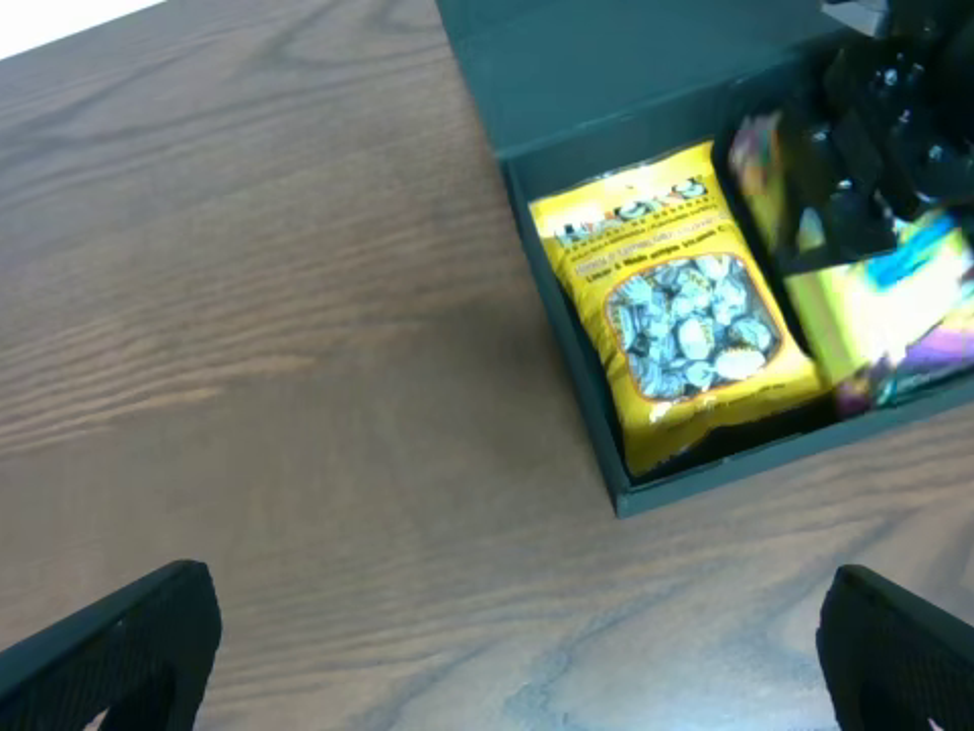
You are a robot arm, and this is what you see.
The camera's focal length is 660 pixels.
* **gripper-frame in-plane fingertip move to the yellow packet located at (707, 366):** Right 99 millimetres, down 75 millimetres.
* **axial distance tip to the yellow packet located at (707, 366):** 231 millimetres.
